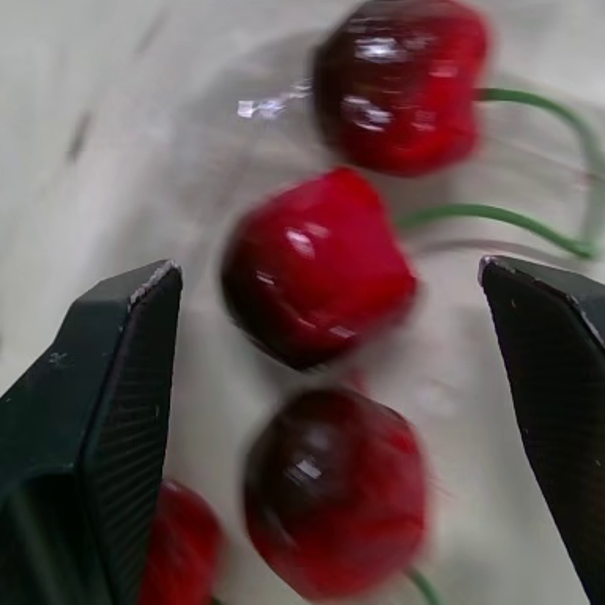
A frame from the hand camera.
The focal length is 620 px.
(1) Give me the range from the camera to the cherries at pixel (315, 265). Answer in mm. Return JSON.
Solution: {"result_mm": 92}
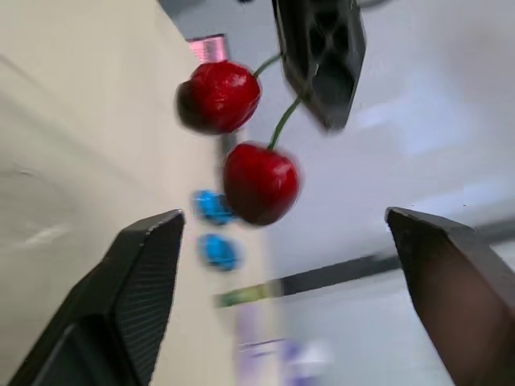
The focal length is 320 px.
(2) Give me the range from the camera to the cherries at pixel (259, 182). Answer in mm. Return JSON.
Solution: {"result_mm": 102}
